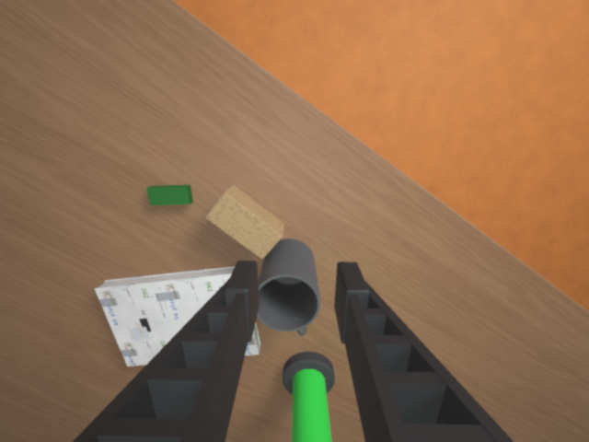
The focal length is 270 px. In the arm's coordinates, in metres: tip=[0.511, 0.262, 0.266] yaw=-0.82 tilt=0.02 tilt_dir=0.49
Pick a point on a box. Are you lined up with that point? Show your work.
Box: at (247, 222)
Going straight down, the gripper lands at: (297, 173)
Offset right in the picture ≈ -0.061 m
Offset up in the picture ≈ -0.052 m
Picture right, in the arm's axes = (cos(yaw), sin(yaw)) = (cos(-0.82), sin(-0.82)) = (0.682, -0.731)
Picture up, in the arm's axes = (-sin(yaw), cos(yaw)) = (0.731, 0.682)
Move = offset right · picture right + offset up · picture up = -0.061 · (0.682, -0.731) + (-0.052) · (0.731, 0.682) = (-0.080, 0.009) m
Target = tip + move = (0.511, 0.262) + (-0.080, 0.009) = (0.431, 0.271) m
Length of the move = √((-0.080)² + 0.009²) = 0.081 m
Lined up (within 0.02 m)? 0.081 ≥ 0.02, so no
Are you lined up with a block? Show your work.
Block: at (169, 194)
Going straight down, the gripper lands at: (297, 173)
Offset right in the picture ≈ -0.170 m
Offset up in the picture ≈ -0.026 m
Picture right, in the arm's axes = (cos(yaw), sin(yaw)) = (cos(-0.82), sin(-0.82)) = (0.682, -0.731)
Picture up, in the arm's axes = (-sin(yaw), cos(yaw)) = (0.731, 0.682)
Move = offset right · picture right + offset up · picture up = -0.170 · (0.682, -0.731) + (-0.026) · (0.731, 0.682) = (-0.135, 0.107) m
Target = tip + move = (0.511, 0.262) + (-0.135, 0.107) = (0.376, 0.369) m
Length of the move = √((-0.135)² + 0.107²) = 0.172 m
Lined up (within 0.02 m)? 0.172 ≥ 0.02, so no
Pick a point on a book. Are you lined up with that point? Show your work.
Book: at (158, 309)
Going straight down, the gripper lands at: (297, 173)
Offset right in the picture ≈ -0.209 m
Offset up in the picture ≈ -0.203 m
Picture right, in the arm's axes = (cos(yaw), sin(yaw)) = (cos(-0.82), sin(-0.82)) = (0.682, -0.731)
Picture up, in the arm's axes = (-sin(yaw), cos(yaw)) = (0.731, 0.682)
Move = offset right · picture right + offset up · picture up = -0.209 · (0.682, -0.731) + (-0.203) · (0.731, 0.682) = (-0.291, 0.014) m
Target = tip + move = (0.511, 0.262) + (-0.291, 0.014) = (0.220, 0.276) m
Length of the move = √((-0.291)² + 0.014²) = 0.291 m
Lined up (within 0.02 m)? 0.291 ≥ 0.02, so no
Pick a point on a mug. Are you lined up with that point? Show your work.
Mug: at (288, 294)
Going straight down, the gripper lands at: (297, 173)
Offset right in the picture ≈ -0.012 m
Offset up in the picture ≈ -0.168 m
Picture right, in the arm's axes = (cos(yaw), sin(yaw)) = (cos(-0.82), sin(-0.82)) = (0.682, -0.731)
Picture up, in the arm's axes = (-sin(yaw), cos(yaw)) = (0.731, 0.682)
Move = offset right · picture right + offset up · picture up = -0.012 · (0.682, -0.731) + (-0.168) · (0.731, 0.682) = (-0.131, -0.106) m
Target = tip + move = (0.511, 0.262) + (-0.131, -0.106) = (0.380, 0.156) m
Length of the move = √((-0.131)² + (-0.106)²) = 0.169 m
Lined up (within 0.02 m)? 0.169 ≥ 0.02, so no
